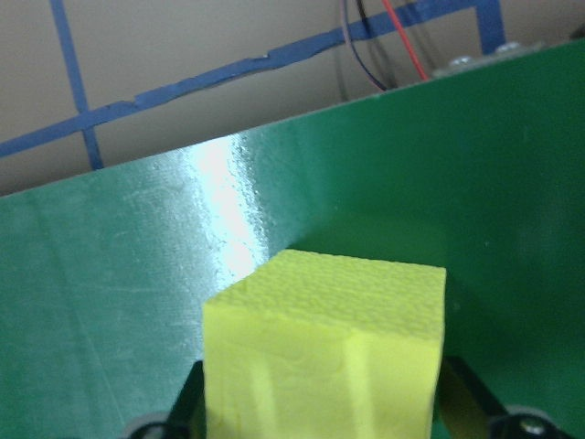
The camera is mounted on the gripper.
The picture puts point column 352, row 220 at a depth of 15.8 cm.
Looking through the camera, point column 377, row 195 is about 15.4 cm away.
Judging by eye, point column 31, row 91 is 29.1 cm from the camera.
